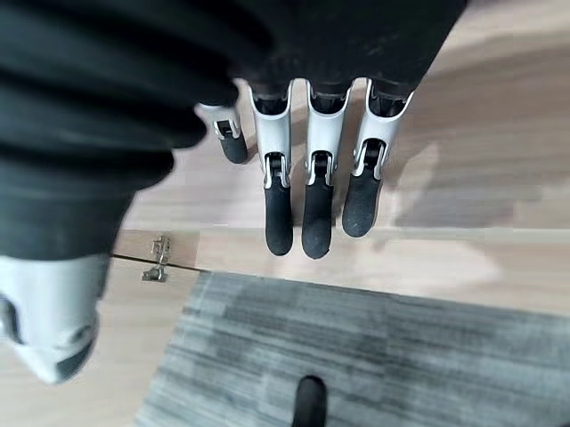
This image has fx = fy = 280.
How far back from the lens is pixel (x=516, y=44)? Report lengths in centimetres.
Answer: 11.6
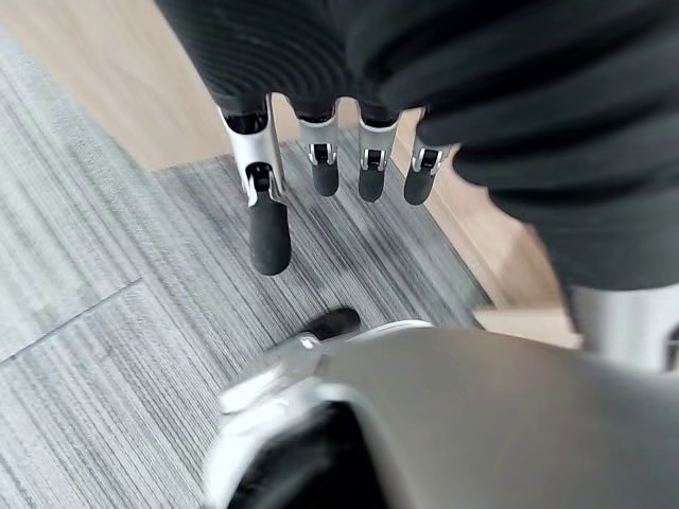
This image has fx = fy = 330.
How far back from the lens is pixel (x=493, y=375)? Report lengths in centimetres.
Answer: 8.4
